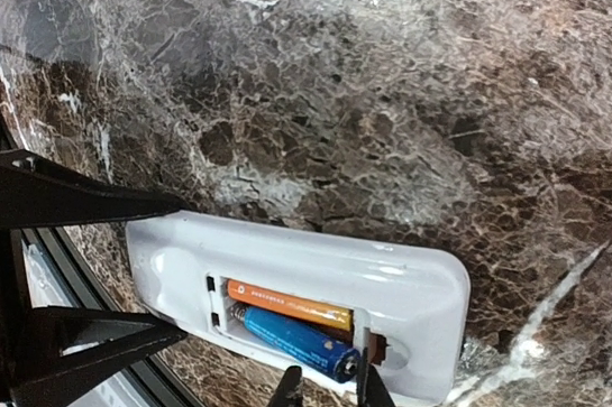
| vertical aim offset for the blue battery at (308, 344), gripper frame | 0.3 cm up. |
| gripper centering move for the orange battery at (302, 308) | 0.8 cm to the left and 1.1 cm up. |
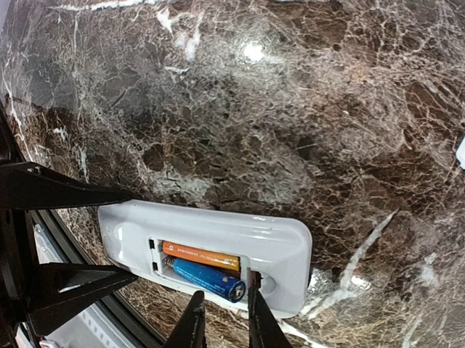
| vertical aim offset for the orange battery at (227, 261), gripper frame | 0.8 cm up. |
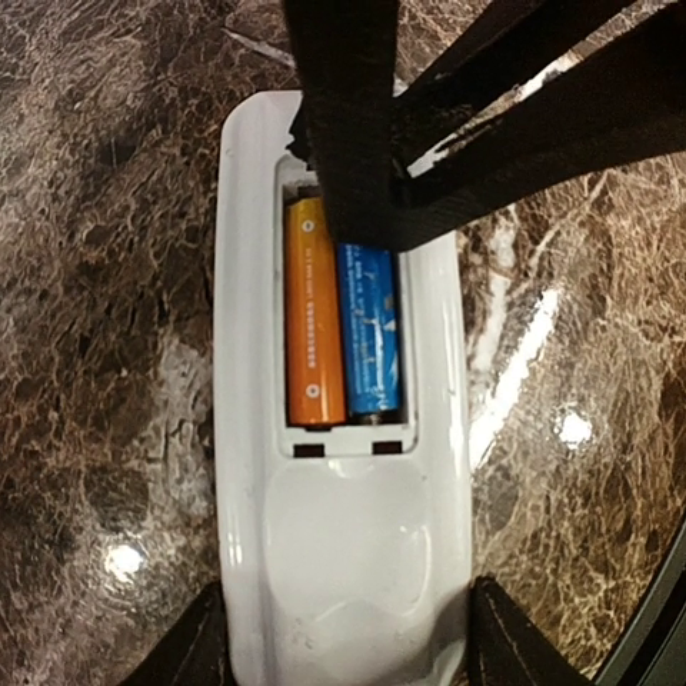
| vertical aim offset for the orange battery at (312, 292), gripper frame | 6.0 cm up. |
